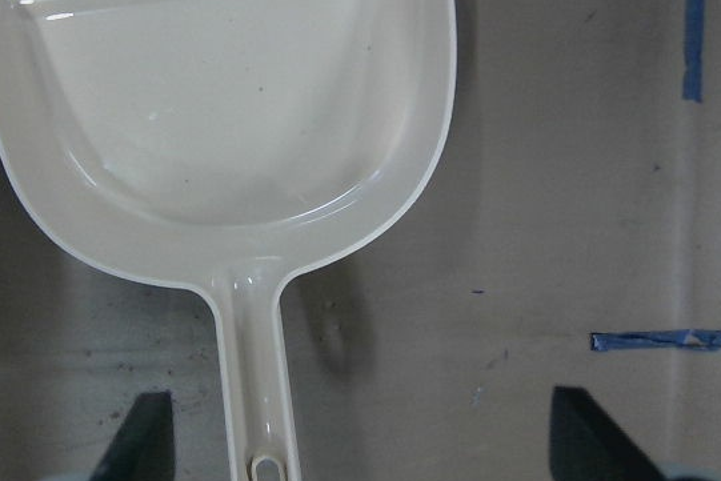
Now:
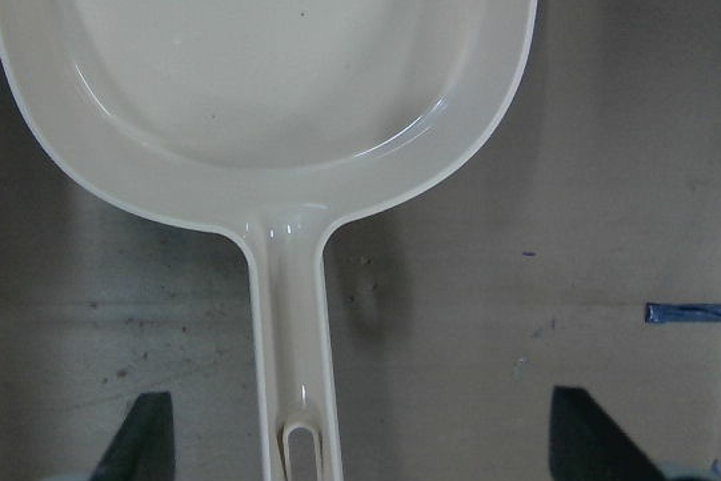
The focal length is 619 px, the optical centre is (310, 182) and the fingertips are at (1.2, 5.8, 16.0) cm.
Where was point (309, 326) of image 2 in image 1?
[270, 368]
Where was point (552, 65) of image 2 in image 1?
[486, 123]
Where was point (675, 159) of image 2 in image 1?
[604, 201]
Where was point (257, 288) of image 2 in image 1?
[222, 335]
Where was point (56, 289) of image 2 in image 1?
[54, 340]
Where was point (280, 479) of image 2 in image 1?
out of view
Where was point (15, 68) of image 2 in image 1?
[7, 150]
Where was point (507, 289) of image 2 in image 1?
[460, 325]
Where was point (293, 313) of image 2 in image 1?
[256, 357]
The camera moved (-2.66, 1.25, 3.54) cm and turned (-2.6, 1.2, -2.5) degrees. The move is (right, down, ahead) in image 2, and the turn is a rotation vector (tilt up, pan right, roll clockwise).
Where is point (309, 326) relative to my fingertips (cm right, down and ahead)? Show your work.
Match in image 1: (270, 368)
Lens distortion: small
Without the rotation = (270, 368) rotated by (2.6, -1.2, 2.5) degrees = (250, 336)
Parallax in x = 250 - 309 = -59 px
Pixels from centre = 250 - 310 = -60 px
Depth = (focal length * move right - pixels from centre * move ahead) / parallax = (619 * (-2.66) - (-60) * 3.54) / (-59) = (-1646.54 - (-212.4)) / (-59) = -1434.14 / (-59) = 24.3 cm
Right of the camera = (x - centre x) * depth / focal length = (309 - 310) * 24.3 / 619 = 0.0 cm
Down from the camera = (y - centre y) * depth / focal length = (326 - 182) * 24.3 / 619 = 5.7 cm
From the fingertips = (right, down, depth) - fingertips = (0.0, 5.7, 24.3) - (1.2, 5.8, 16.0) = (-1.2, -0.1, 8.3) cm
Between the fingers? no
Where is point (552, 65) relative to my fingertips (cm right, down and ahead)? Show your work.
Match in image 1: (486, 123)
Lens distortion: small
Without the rotation = (486, 123) rotated by (2.6, -1.2, 2.5) degrees = (476, 102)
Parallax in x = 476 - 552 = -76 px
Pixels from centre = 476 - 310 = 166 px
Depth = (focal length * move right - pixels from centre * move ahead) / parallax = (619 * (-2.66) - 166 * 3.54) / (-76) = (-1646.54 - 587.64) / (-76) = -2234.18 / (-76) = 29.4 cm
Right of the camera = (x - centre x) * depth / focal length = (552 - 310) * 29.4 / 619 = 11.5 cm
Down from the camera = (y - centre y) * depth / focal length = (65 - 182) * 29.4 / 619 = -5.6 cm
From the fingertips = (right, down, depth) - fingertips = (11.5, -5.6, 29.4) - (1.2, 5.8, 16.0) = (10.3, -11.4, 13.4) cm
Between the fingers? no
